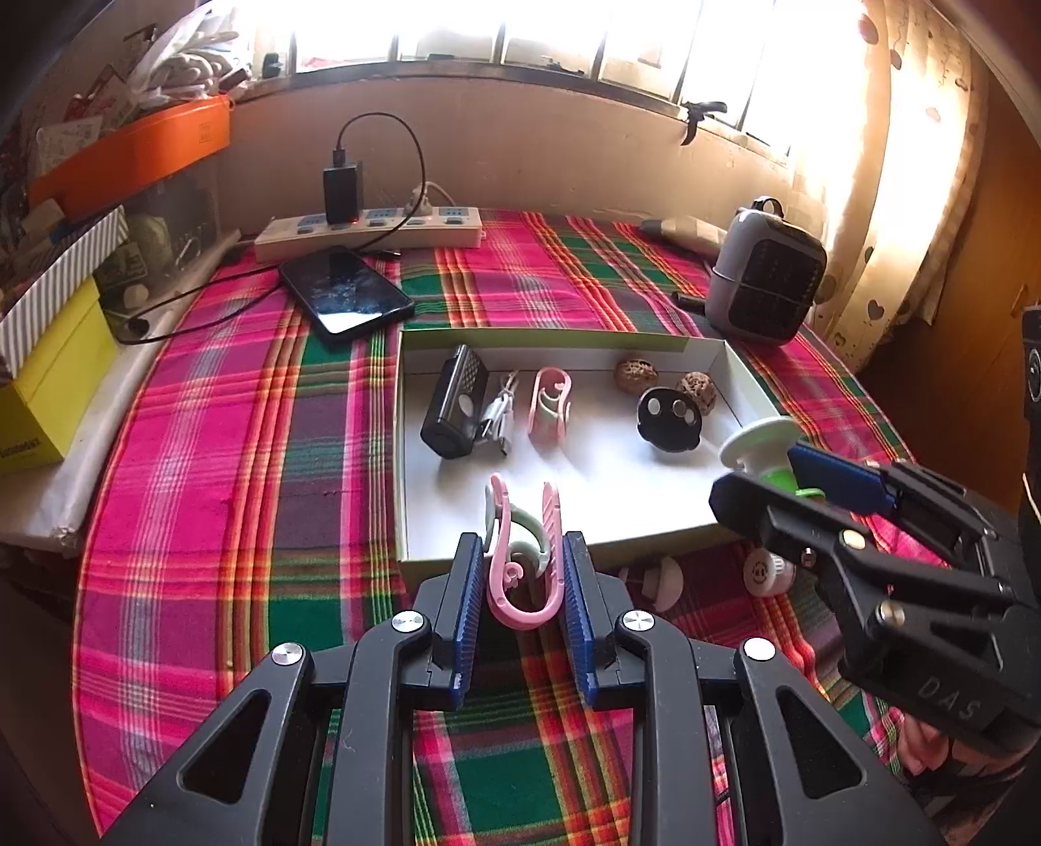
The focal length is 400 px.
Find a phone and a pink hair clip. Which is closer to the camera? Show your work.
Phone: pixel (349, 300), depth ≈ 28.5 cm
Pink hair clip: pixel (504, 574), depth ≈ 10.8 cm
Comparison: 10.8 < 28.5
Answer: pink hair clip
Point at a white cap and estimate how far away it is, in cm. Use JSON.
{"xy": [768, 574], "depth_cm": 17.2}
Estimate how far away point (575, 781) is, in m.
0.121
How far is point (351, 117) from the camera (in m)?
0.361
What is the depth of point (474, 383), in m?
0.227
